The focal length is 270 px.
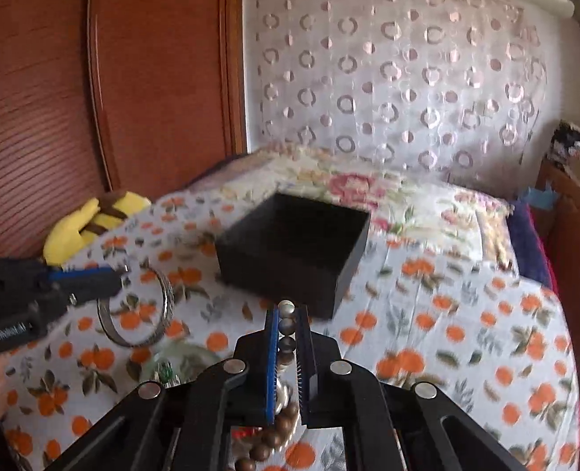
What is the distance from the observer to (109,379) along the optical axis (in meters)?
0.182

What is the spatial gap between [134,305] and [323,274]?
0.208 m

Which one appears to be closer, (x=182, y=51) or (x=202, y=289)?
(x=202, y=289)

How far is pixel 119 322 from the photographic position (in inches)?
9.37

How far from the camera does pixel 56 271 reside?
136 mm

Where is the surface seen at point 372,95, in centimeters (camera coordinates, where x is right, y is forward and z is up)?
(60.7, 177.0, 103.6)

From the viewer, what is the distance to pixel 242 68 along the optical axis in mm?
2015

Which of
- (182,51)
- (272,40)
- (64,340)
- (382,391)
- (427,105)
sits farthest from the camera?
(272,40)

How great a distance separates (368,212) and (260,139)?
88.34 inches

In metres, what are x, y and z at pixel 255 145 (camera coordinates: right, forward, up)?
(-0.312, 2.401, 0.822)

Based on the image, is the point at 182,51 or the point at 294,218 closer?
the point at 294,218

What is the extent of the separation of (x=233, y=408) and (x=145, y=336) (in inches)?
8.19

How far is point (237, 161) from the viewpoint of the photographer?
1285mm

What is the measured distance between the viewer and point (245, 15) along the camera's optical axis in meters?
1.747

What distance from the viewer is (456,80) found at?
4.661 feet

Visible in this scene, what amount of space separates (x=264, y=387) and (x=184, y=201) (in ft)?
1.444

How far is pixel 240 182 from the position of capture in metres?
1.065
